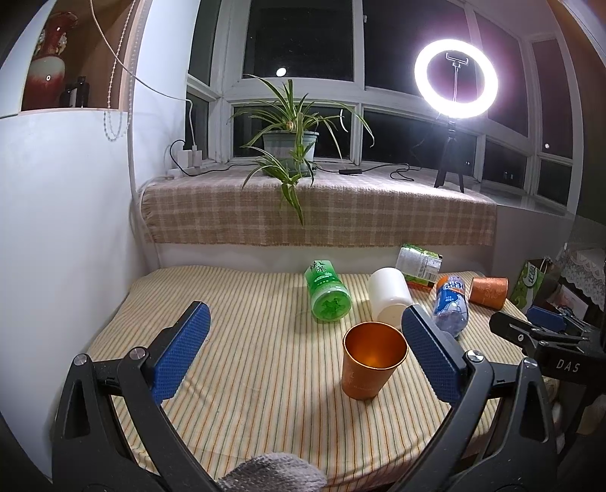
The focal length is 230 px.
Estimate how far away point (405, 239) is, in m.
0.525
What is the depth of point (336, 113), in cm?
114.0
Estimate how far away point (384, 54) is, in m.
0.963
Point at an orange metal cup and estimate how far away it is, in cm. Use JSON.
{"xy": [375, 347], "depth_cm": 26.2}
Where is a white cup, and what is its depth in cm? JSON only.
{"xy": [390, 298], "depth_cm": 33.5}
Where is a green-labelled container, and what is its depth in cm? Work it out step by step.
Pixel: (331, 299)
Edges: (309, 293), (344, 286)
Span in the image = √((344 - 309)² + (293 - 286)²) = 36 px
Physical span ≈ 6.0 cm
Distance = focal length × physical span / span in the image = 230 × 6.0 / 36 = 38.3 cm
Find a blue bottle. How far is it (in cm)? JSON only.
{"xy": [451, 315], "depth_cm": 30.5}
